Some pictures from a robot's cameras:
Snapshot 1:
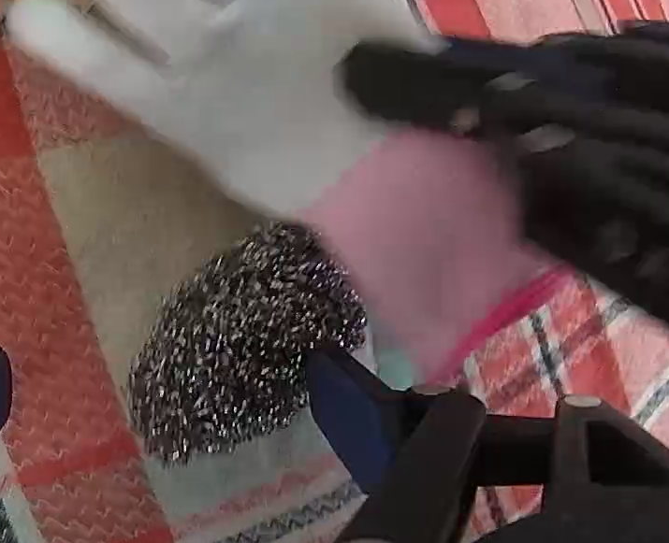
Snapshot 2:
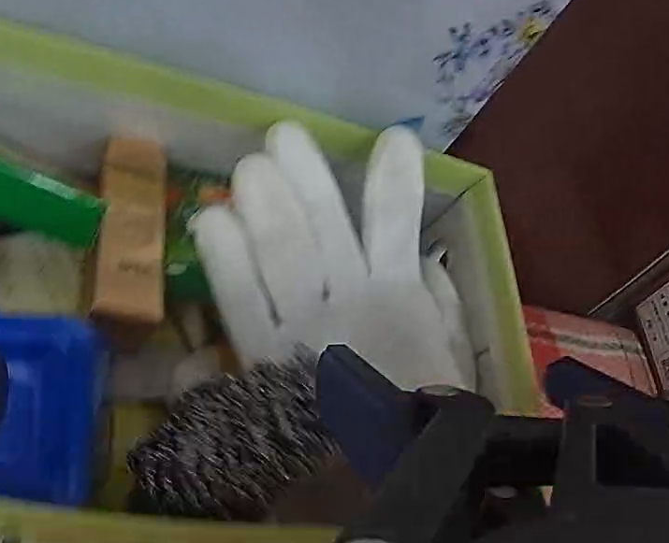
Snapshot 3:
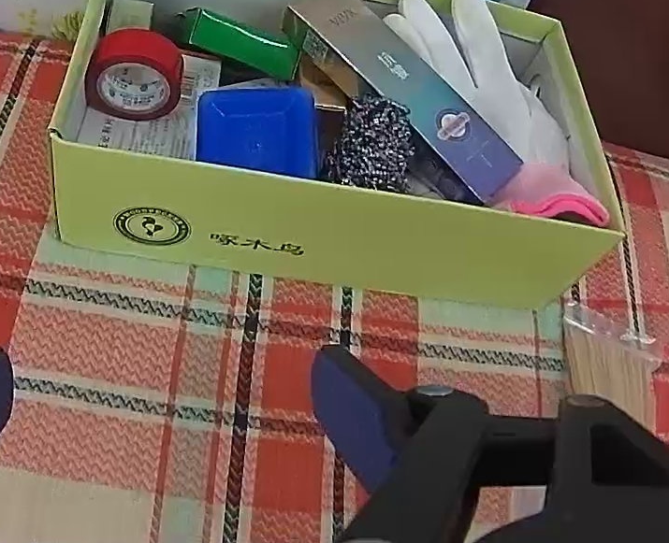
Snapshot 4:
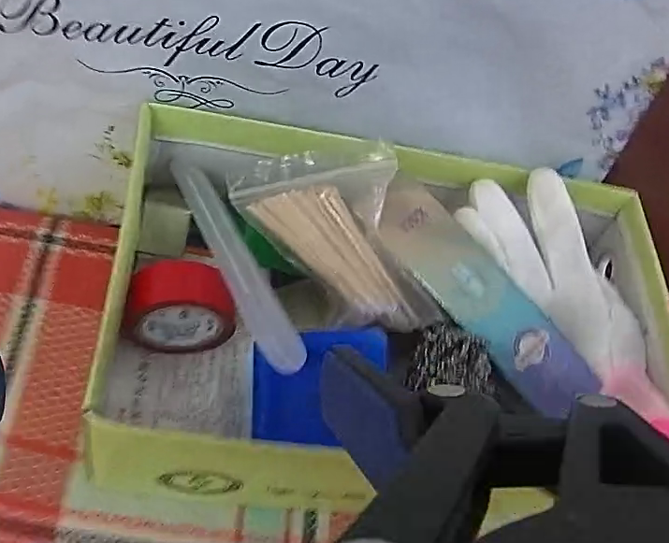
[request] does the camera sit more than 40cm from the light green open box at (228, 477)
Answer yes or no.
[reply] no
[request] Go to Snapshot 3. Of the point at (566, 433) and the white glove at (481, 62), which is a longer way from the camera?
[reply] white glove at (481, 62)
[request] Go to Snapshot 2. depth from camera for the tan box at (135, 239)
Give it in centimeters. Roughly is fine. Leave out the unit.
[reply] 24
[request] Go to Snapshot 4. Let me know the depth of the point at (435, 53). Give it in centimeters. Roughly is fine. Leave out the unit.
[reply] 30
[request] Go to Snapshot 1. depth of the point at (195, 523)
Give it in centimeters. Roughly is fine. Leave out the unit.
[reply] 18
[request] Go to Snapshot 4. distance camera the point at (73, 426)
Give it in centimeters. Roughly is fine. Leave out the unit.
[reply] 30
